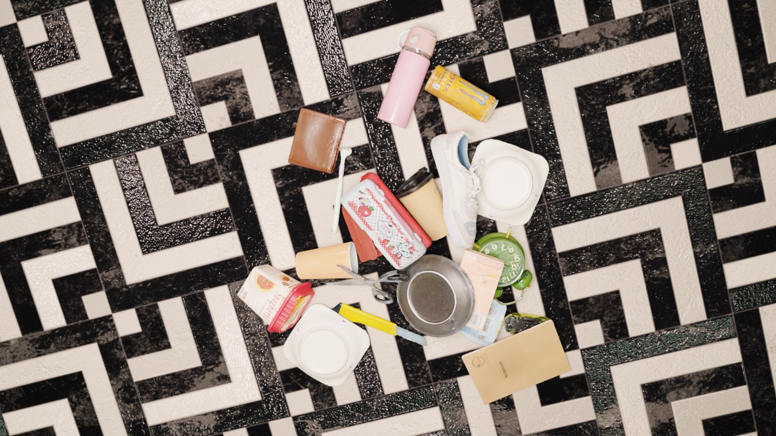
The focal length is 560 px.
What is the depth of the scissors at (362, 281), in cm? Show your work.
Opposite edges: (330, 282), (392, 303)
Real size parallel to the image plane: about 13.9 cm
Apparent size = sqrt((392 - 330)^2 + (303 - 282)^2) = 65 px
Distance from the camera = focal length * real size / apparent size = 560 * 13.9 / 65 = 119.8 cm
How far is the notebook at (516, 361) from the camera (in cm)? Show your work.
Opposite edges: (472, 381), (561, 344)
Real size parallel to the image plane: about 21.0 cm
Apparent size = sqrt((561 - 472)^2 + (381 - 344)^2) = 96 px
Distance from the camera = focal length * real size / apparent size = 560 * 21.0 / 96 = 122.5 cm
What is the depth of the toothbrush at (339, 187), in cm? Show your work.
Opposite edges: (346, 147), (337, 232)
Real size parallel to the image plane: about 18.5 cm
Apparent size = sqrt((346 - 337)^2 + (232 - 147)^2) = 85 px
Distance from the camera = focal length * real size / apparent size = 560 * 18.5 / 85 = 121.9 cm
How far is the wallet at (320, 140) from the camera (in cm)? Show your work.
Opposite edges: (324, 113), (310, 168)
Real size parallel to the image plane: about 12.2 cm
Apparent size = sqrt((324 - 310)^2 + (168 - 113)^2) = 57 px
Distance from the camera = focal length * real size / apparent size = 560 * 12.2 / 57 = 119.9 cm
